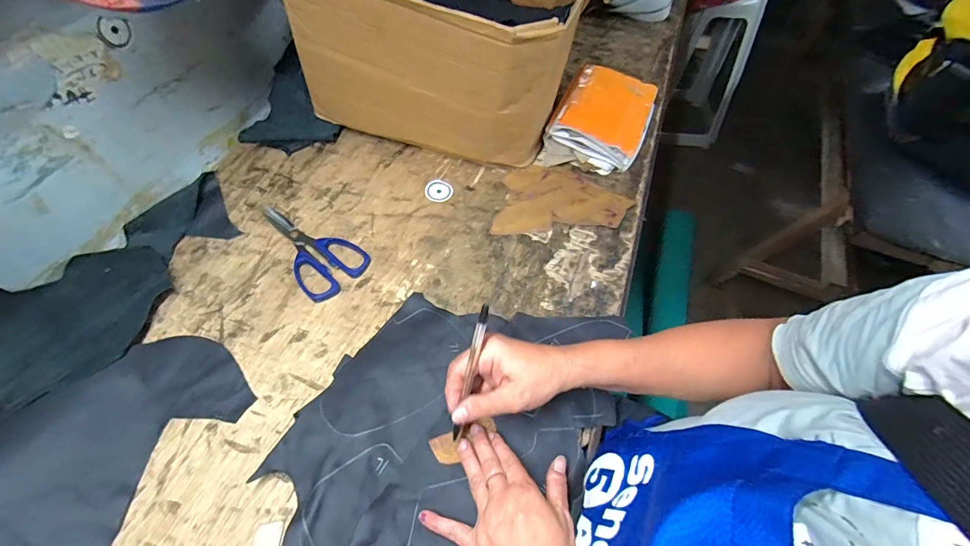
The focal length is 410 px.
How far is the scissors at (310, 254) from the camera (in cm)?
52.8
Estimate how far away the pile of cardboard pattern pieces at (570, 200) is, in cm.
59.6
